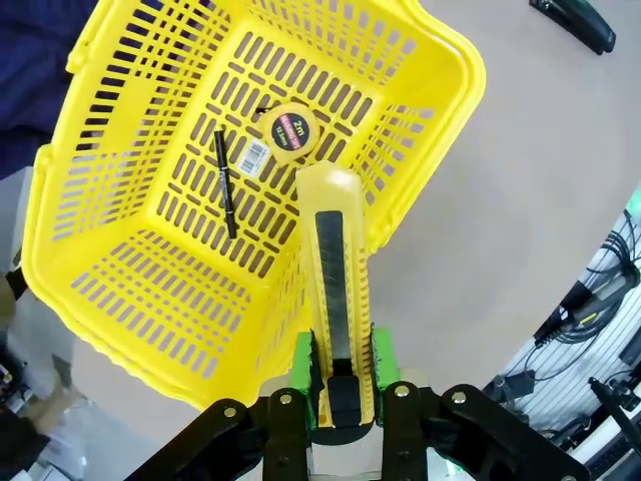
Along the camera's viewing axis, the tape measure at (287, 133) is 364 mm out.
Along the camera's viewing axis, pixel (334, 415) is 143 mm out.
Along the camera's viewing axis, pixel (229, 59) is 362 mm out.
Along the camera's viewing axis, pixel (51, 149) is 225 mm out.
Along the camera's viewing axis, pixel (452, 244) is 419 mm out.
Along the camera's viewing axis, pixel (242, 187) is 411 mm out.
